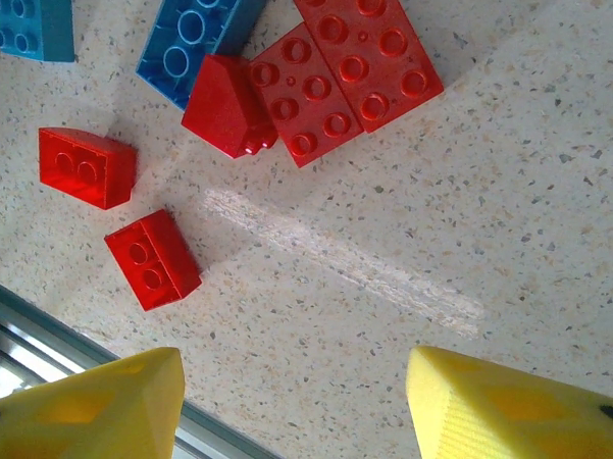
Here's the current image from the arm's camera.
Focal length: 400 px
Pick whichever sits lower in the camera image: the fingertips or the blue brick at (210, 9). the fingertips
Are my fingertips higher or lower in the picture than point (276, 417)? higher
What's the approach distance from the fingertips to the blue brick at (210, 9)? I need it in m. ~0.117 m
